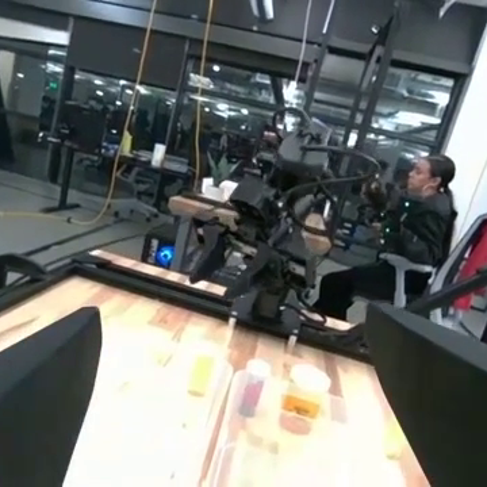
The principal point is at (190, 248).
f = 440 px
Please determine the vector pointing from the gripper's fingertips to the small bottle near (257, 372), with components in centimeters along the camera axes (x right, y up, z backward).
(6.6, -12.3, -39.0)
